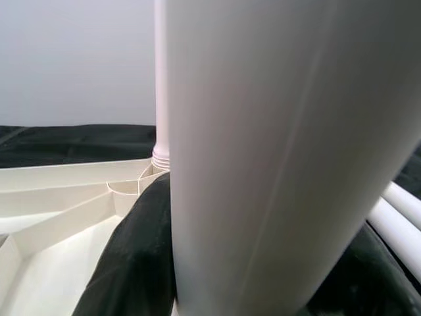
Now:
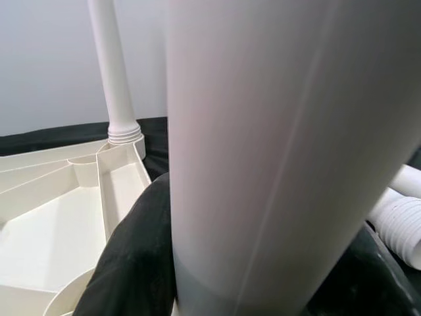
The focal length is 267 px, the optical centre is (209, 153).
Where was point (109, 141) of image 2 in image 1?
[153, 162]
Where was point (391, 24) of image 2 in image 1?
out of view
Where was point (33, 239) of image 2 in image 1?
[61, 287]
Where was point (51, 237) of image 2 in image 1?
[82, 288]
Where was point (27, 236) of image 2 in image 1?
[56, 280]
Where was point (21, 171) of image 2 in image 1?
[57, 190]
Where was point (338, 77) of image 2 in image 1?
out of view
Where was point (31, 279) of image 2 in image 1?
out of view
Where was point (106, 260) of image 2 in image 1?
on the gripper
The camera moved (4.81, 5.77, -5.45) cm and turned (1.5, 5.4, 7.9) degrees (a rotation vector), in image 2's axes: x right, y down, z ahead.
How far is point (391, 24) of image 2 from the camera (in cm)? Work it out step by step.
In image 1: out of view, so can't triangulate
Depth by eye ~ 3.8 cm
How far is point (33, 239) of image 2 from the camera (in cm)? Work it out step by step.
In image 1: (61, 287)
Lens distortion: small
With the camera's turn undone = (61, 287) rotated by (-1.5, -5.4, -7.9) degrees = (46, 326)
Parallax in y = 326 - 239 = 87 px
Pixels from centre = 326 - 153 = 173 px
Depth = (focal length * move down - pixels from centre * move ahead) / parallax = (267 * 5.77 - 173 * (-5.45)) / 87 = (1540.59 - (-942.85)) / 87 = 2483.44 / 87 = 28.5 cm
